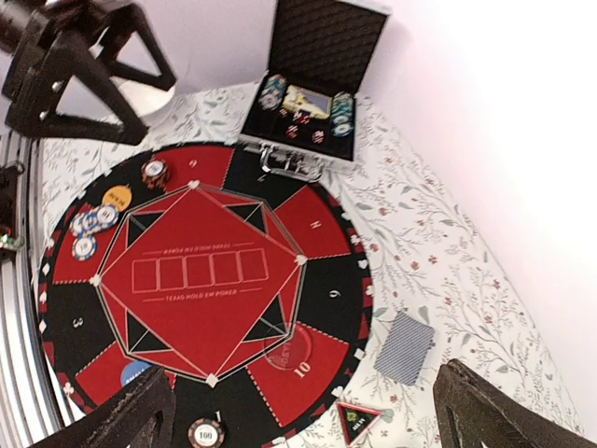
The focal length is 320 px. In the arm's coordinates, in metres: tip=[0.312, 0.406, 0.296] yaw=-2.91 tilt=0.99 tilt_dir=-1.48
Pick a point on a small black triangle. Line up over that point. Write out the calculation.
Small black triangle: pixel (135, 329)
Going straight down, the gripper lands at: (252, 389)
Error right in the image ≈ -0.151 m
Error up in the image ≈ 0.062 m
Image right, in the arm's axes = (cos(yaw), sin(yaw)) = (cos(-2.91), sin(-2.91)) = (-0.973, -0.230)
Image up, in the arm's axes = (-sin(yaw), cos(yaw)) = (0.230, -0.973)
Move = error right * image right + error up * image up = -0.151 * (-0.973, -0.230) + 0.062 * (0.230, -0.973) = (0.161, -0.026) m
New position = tip + move = (0.312, 0.406) + (0.161, -0.026) = (0.473, 0.380) m
Distance to move = sqrt(0.161^2 + (-0.026)^2) = 0.163 m
Lined up to begin with (within 0.02 m)? 0.163 >= 0.02, so no
